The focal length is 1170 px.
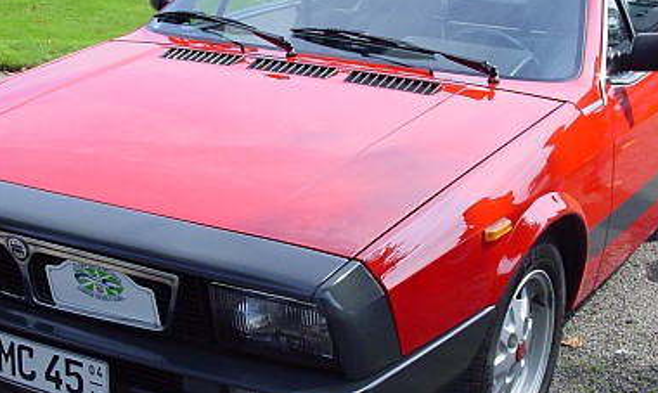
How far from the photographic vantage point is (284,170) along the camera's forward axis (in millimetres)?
3209

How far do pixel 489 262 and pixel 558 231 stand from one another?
63cm

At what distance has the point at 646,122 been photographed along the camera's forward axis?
14.4ft

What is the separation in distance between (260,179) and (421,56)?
1143mm

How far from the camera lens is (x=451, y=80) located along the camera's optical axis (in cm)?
393

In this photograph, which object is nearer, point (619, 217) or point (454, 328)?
point (454, 328)

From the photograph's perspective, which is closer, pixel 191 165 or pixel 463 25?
pixel 191 165

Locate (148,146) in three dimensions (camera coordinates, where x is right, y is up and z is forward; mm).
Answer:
(-523, 145, 3378)

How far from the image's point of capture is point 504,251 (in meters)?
3.26

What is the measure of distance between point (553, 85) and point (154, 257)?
1675 millimetres

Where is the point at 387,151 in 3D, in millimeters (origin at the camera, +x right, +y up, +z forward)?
(166, 129, 3371)

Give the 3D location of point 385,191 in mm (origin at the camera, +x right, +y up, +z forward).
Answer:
(150, 14, 3129)

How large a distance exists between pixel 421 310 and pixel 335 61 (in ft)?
4.56

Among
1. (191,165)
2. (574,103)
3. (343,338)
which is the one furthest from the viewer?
(574,103)

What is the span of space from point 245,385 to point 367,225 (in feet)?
1.65

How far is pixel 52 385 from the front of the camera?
3.07m

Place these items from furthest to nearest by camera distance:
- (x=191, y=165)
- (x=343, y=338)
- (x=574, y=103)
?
1. (x=574, y=103)
2. (x=191, y=165)
3. (x=343, y=338)

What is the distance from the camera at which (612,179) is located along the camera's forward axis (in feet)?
13.4

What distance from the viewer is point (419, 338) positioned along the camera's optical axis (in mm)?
2966

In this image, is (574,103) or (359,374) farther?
(574,103)

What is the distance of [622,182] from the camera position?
4.20 metres

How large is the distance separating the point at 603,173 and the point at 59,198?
1.87m

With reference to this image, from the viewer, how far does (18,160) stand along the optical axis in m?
3.31
